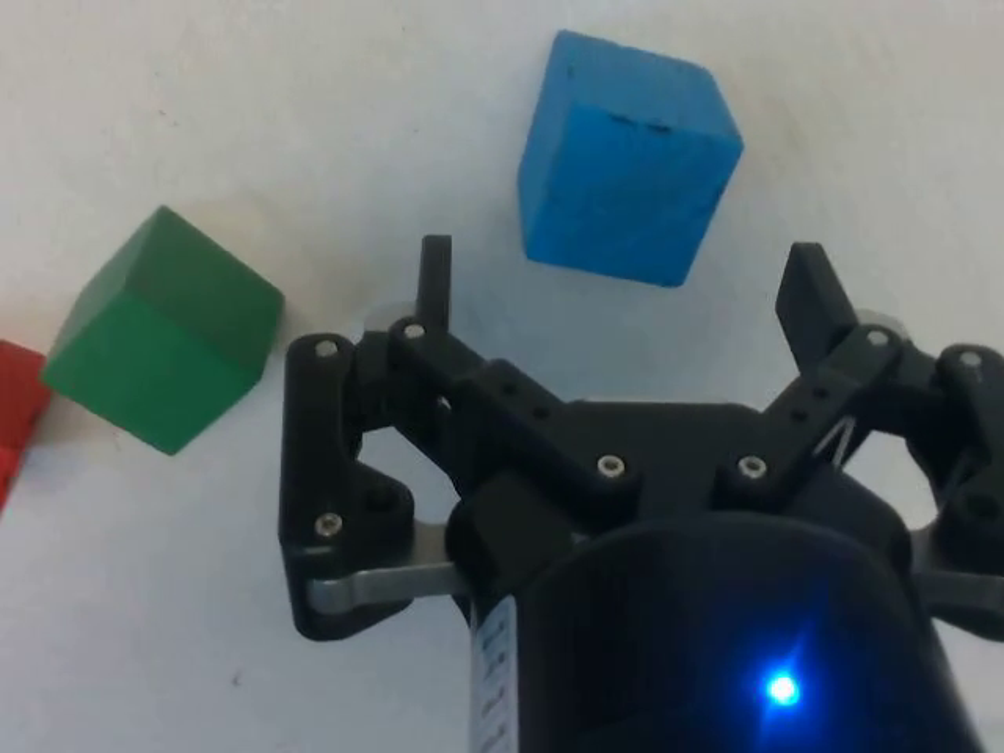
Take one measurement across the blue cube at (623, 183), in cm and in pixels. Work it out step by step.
Actual size ≈ 6.7 cm
Opposite edges: (600, 273), (658, 55)
Size in the image = √((658 - 600)² + (273 - 55)²) = 226 px
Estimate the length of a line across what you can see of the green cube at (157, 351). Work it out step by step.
Actual size ≈ 6.8 cm
Opposite edges: (107, 420), (231, 254)
Size in the image = √((231 - 107)² + (420 - 254)²) = 207 px
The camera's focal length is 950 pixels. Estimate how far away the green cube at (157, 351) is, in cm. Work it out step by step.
Depth = focal length · actual size / size in the image = 950 · 6.8 / 207 = 31.2 cm
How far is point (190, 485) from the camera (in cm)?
40.2
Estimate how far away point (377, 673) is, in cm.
49.7
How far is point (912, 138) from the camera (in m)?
0.312
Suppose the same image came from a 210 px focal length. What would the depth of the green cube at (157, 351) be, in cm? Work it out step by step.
Depth = focal length · actual size / size in the image = 210 · 6.8 / 207 = 6.9 cm
